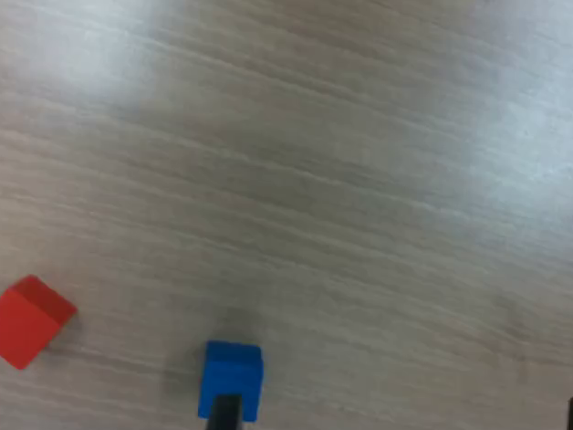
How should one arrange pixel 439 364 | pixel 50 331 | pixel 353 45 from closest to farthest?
pixel 50 331 < pixel 353 45 < pixel 439 364

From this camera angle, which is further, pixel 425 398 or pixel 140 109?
pixel 425 398

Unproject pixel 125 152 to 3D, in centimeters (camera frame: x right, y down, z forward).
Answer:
(-7.1, -2.7, 24.5)

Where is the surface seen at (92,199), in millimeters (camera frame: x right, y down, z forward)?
(-85, -7, 246)

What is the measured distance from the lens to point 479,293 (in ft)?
0.888

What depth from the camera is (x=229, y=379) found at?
0.236 m

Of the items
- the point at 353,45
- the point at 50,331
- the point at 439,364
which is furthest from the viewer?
the point at 439,364

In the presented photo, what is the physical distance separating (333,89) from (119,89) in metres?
0.094

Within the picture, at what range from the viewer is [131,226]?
249mm

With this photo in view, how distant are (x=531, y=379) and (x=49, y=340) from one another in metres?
0.225

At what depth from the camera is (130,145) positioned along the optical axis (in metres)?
0.245

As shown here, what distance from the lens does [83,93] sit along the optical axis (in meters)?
0.240

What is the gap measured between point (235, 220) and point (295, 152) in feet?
0.135

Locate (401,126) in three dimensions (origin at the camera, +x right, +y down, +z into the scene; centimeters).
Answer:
(5.3, -4.1, 25.7)

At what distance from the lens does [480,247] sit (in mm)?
268

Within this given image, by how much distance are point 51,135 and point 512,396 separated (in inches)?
9.80

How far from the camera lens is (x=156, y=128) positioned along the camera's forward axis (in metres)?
0.245

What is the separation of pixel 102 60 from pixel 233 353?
138mm

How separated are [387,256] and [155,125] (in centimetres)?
12.2

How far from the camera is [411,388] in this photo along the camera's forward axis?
27.3 centimetres

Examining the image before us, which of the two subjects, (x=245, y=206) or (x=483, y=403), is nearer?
(x=245, y=206)

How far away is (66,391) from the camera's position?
0.255 metres

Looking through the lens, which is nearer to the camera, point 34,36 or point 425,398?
point 34,36
